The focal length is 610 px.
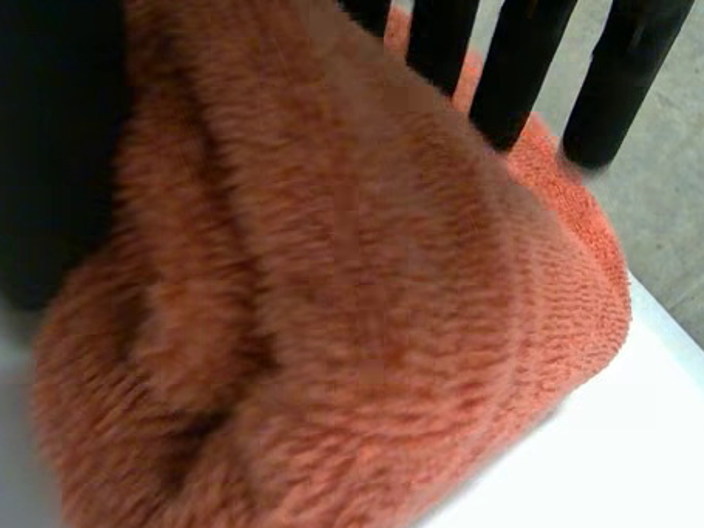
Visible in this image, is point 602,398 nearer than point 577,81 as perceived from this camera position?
Yes

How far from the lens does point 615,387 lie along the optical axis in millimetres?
289

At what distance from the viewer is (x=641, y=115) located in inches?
24.81

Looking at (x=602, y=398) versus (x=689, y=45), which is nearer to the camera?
(x=602, y=398)

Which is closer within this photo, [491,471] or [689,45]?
[491,471]

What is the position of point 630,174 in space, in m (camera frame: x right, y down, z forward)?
(0.291, -0.094, 0.632)

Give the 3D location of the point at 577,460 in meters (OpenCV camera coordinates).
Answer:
(0.076, 0.066, 0.206)

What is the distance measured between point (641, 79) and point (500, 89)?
0.097 feet

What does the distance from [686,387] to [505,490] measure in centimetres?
27.9

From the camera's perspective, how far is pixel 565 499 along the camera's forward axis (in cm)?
18.3

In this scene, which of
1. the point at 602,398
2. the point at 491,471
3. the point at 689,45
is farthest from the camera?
the point at 689,45

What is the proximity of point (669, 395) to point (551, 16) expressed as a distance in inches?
11.39

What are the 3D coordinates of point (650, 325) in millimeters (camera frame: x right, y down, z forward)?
(230, 48, 467)

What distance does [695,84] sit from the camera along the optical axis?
1.971 ft

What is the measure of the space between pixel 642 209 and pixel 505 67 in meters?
0.553

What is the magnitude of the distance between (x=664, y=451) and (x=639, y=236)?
1.313ft

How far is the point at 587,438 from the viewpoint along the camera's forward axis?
225 mm

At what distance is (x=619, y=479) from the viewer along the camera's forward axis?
8.57 inches

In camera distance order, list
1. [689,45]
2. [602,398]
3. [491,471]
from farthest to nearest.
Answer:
[689,45]
[602,398]
[491,471]

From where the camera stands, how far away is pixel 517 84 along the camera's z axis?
0.453 feet

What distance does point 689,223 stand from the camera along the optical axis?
0.591 m

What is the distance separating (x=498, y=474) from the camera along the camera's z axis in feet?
0.558
